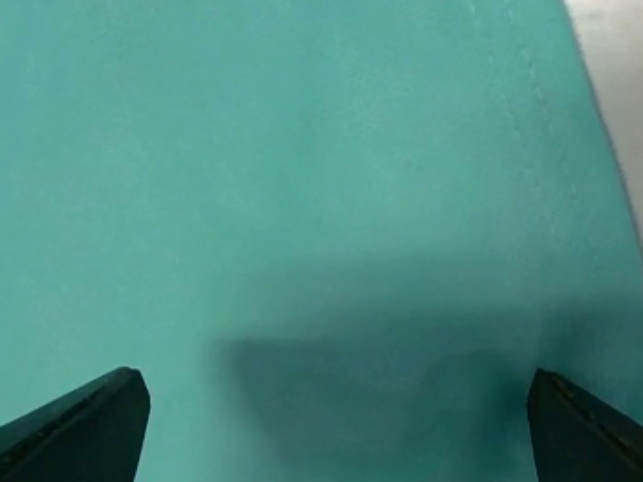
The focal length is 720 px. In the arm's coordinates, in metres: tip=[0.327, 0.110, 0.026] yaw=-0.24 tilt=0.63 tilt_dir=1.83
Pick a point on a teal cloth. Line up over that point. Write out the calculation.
Teal cloth: at (242, 129)
Where the gripper would land: (362, 361)
Offset right in the image ~ -0.027 m
Offset up in the image ~ 0.051 m
Image right, in the arm's axes = (cos(yaw), sin(yaw)) = (cos(-0.24), sin(-0.24)) = (0.971, -0.238)
Image up, in the arm's axes = (-sin(yaw), cos(yaw)) = (0.238, 0.971)
Move = offset right * image right + offset up * image up = -0.027 * (0.971, -0.238) + 0.051 * (0.238, 0.971) = (-0.014, 0.056) m
Goal = tip + move = (0.327, 0.110) + (-0.014, 0.056) = (0.313, 0.166) m
Distance to move = sqrt((-0.014)**2 + 0.056**2) = 0.058 m
Lined up to begin with (within 0.02 m)? 0.058 >= 0.02, so no
